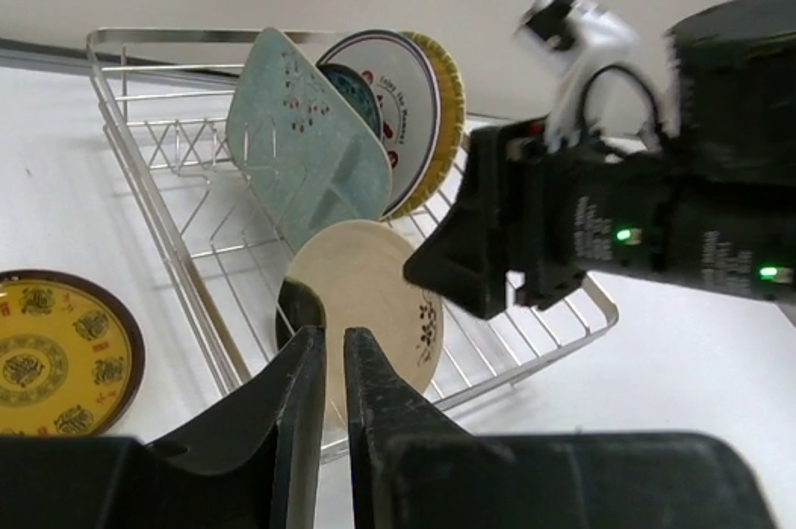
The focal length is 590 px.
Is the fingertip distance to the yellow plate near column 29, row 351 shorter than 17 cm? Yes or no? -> no
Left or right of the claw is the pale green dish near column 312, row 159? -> left
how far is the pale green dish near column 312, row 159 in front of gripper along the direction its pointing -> 29 cm
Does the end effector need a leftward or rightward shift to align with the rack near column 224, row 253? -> left
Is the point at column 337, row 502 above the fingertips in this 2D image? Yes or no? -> no
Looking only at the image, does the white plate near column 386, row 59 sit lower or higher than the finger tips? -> higher
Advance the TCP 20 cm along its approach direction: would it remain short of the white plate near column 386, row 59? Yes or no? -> yes
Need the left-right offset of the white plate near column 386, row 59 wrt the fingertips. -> right by 3 cm
